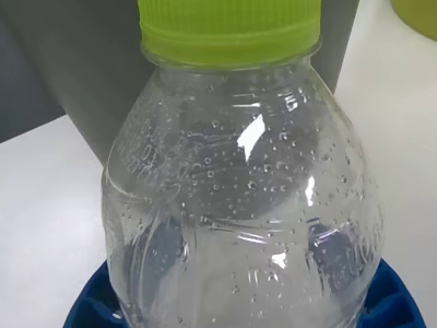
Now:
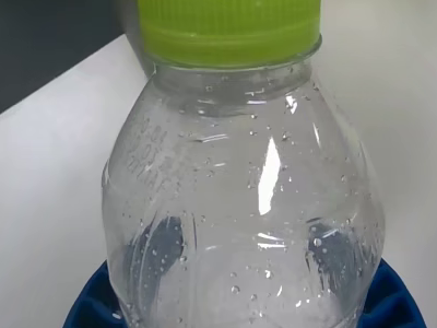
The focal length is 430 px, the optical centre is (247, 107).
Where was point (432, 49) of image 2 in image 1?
out of view
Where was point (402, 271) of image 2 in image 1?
out of view
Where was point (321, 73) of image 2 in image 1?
[389, 179]
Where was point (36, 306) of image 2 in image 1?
out of view
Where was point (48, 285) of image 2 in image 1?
out of view
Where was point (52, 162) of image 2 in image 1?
out of view
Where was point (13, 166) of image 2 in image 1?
out of view
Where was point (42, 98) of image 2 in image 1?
out of view
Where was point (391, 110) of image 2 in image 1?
out of view
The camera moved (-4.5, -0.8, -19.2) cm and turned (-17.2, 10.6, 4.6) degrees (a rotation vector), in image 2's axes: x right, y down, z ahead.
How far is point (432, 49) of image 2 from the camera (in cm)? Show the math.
Same point in image 1: out of view, so can't triangulate
Depth ≈ 51.9 cm
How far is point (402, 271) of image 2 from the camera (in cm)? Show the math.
Same point in image 1: out of view, so can't triangulate
Depth ≈ 40.1 cm
